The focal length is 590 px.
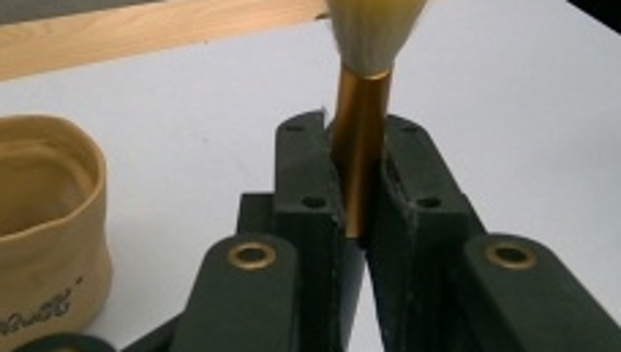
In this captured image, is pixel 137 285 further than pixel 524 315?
Yes

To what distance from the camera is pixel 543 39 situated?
544 mm

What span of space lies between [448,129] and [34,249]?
0.292 m

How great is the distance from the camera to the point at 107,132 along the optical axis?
0.349 meters

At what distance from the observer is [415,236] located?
0.081 metres

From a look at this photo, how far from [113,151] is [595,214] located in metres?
0.300

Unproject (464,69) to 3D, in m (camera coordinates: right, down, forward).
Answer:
(0.124, -0.087, 0.479)

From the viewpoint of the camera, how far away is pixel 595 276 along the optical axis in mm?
345

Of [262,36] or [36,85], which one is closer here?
[36,85]

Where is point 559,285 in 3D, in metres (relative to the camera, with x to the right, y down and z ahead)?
(0.028, 0.012, 0.068)

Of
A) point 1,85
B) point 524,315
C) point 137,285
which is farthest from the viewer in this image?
point 1,85

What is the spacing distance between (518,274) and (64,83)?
0.359 meters

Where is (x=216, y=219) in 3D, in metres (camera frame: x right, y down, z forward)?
(-0.051, 0.023, 0.319)

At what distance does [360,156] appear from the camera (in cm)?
9.4

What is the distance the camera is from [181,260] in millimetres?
297

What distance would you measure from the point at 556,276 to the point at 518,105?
41.4 cm

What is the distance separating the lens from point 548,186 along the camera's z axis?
39.2cm

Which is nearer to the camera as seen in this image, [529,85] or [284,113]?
[284,113]

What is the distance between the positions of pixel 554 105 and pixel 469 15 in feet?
0.439

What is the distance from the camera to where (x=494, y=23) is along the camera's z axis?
54.7cm

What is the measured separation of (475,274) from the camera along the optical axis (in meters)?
0.071

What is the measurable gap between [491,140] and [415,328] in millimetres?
353

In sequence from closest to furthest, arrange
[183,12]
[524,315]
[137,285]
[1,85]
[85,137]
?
[524,315], [85,137], [137,285], [1,85], [183,12]
